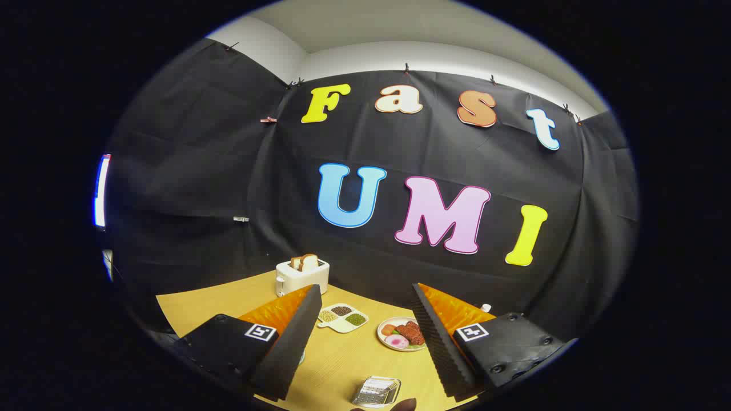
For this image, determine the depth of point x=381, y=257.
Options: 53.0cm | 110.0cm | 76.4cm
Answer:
76.4cm
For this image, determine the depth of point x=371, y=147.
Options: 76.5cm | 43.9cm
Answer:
76.5cm
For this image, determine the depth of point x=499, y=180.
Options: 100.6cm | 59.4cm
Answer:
59.4cm
